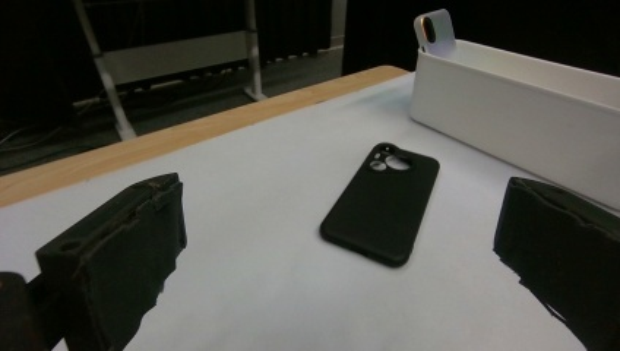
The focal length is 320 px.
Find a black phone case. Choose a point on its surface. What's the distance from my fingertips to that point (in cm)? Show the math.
Where the fingertips would meet: pixel (337, 197), depth ≈ 11.4 cm
Black phone case: pixel (380, 201), depth ≈ 29.9 cm
Ahead = object depth - fingertip depth = 29.9 - 11.4 = 18.5 cm
Right of the fingertips ≈ 5.7 cm
Down from the fingertips ≈ 1.6 cm
Distance = √(ahead² + right² + down²) = √(18.5² + 5.7² + 1.6²) = 19.4 cm
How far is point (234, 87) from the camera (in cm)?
208.8
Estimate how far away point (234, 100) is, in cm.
193.5
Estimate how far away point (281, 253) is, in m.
0.260
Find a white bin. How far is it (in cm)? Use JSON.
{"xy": [527, 110], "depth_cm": 32.7}
